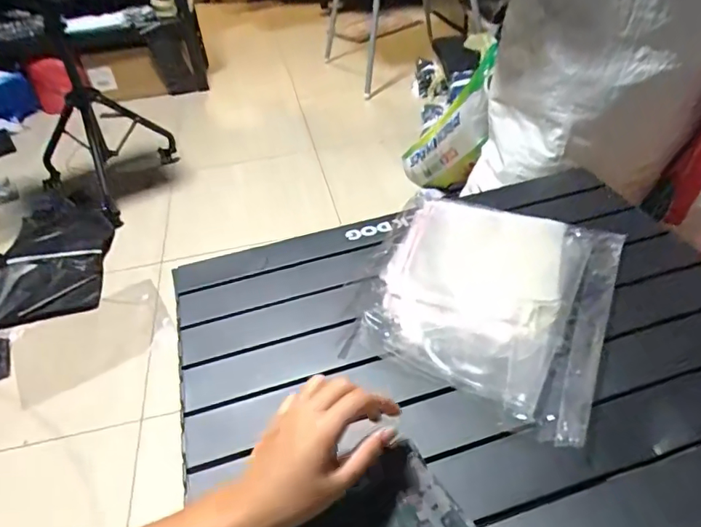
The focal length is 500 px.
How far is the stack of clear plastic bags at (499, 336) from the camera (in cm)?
55.1
